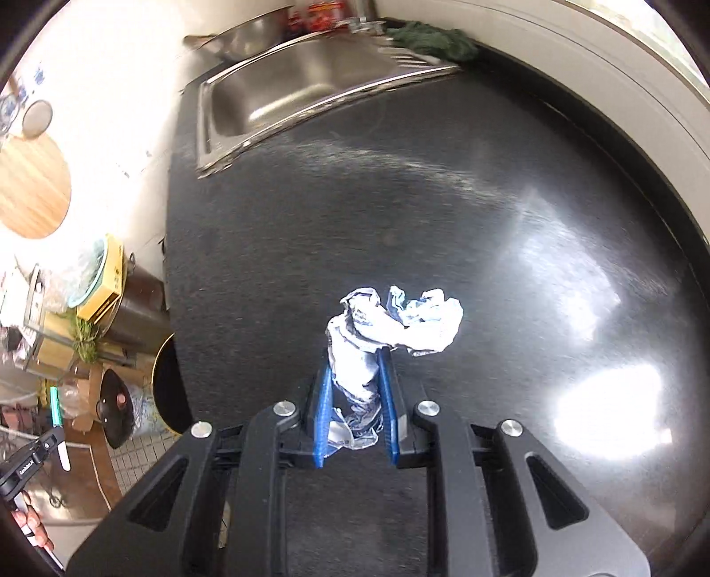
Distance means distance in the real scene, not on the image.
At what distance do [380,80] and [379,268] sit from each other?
0.28 meters

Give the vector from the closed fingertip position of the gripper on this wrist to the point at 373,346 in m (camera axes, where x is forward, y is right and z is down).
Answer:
(-0.016, 0.006, -0.013)

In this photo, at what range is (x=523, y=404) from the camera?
0.14 metres

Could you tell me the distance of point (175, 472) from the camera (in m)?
0.05

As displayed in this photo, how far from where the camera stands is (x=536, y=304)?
15.8cm

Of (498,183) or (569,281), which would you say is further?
(498,183)

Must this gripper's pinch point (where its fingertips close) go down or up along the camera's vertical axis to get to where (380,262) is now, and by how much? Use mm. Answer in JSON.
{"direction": "up", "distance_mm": 56}

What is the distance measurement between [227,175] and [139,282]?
0.98 metres

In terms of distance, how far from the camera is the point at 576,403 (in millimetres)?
126

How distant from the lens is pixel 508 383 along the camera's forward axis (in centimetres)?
14.4

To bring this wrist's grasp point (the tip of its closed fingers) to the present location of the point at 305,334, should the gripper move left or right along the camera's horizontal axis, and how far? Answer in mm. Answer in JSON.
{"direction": "left", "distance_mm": 36}

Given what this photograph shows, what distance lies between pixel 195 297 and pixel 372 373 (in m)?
0.18

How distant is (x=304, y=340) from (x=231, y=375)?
63 millimetres

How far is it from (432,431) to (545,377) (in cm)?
12.4

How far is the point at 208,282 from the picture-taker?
8.30 inches

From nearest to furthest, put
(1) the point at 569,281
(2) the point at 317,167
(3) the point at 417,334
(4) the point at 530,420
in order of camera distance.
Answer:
1. (3) the point at 417,334
2. (4) the point at 530,420
3. (1) the point at 569,281
4. (2) the point at 317,167

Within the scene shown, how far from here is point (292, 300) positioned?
0.19 m

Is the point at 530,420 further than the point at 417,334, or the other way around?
the point at 530,420

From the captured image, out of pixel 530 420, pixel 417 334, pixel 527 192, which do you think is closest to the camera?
pixel 417 334

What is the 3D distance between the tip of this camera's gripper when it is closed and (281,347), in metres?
0.07

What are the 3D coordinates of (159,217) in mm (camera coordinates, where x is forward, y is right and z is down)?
(921, -856, -319)

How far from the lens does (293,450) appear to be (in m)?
0.06

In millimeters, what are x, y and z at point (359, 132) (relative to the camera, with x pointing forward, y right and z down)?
(249, 3, -164)

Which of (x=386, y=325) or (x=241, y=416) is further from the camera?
(x=241, y=416)

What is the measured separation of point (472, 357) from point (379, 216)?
123mm

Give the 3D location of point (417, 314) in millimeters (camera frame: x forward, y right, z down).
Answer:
(116, 26, 10)

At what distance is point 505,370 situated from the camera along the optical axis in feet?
0.48
